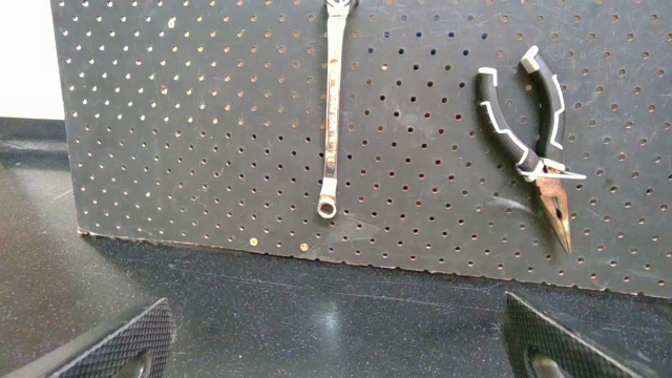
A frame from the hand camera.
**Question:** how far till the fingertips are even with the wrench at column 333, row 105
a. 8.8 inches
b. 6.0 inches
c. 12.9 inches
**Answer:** a

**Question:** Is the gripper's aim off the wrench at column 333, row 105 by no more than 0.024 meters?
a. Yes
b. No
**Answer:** a

